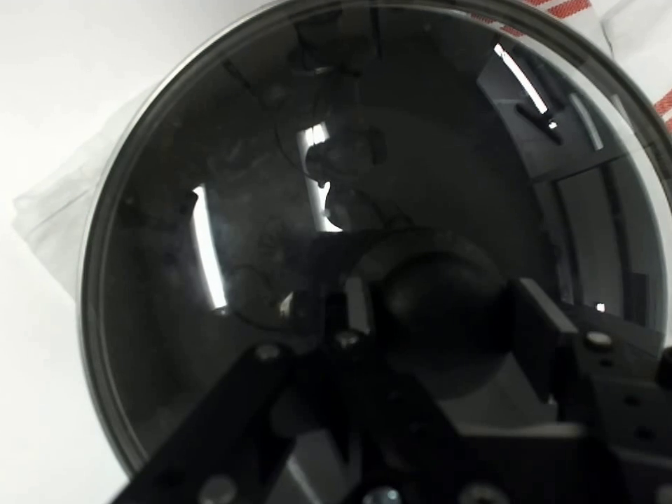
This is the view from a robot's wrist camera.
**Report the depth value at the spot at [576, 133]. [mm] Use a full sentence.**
The spot at [576, 133] appears at a camera distance of 205 millimeters.

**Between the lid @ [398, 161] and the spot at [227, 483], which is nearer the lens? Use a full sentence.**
Of the spot at [227, 483] and the lid @ [398, 161], the camera is closer to the spot at [227, 483].

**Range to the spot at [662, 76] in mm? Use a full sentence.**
The spot at [662, 76] has a depth from the camera of 355 millimeters.

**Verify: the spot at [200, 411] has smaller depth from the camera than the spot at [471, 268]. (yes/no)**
Yes

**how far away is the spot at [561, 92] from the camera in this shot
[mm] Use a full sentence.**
The spot at [561, 92] has a depth from the camera of 202 millimeters.

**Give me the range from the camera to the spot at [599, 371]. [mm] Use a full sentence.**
Seen from the camera, the spot at [599, 371] lies at a depth of 108 millimeters.

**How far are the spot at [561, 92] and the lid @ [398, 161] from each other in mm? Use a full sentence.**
In the real scene, the spot at [561, 92] and the lid @ [398, 161] are separated by 70 millimeters, point to point.

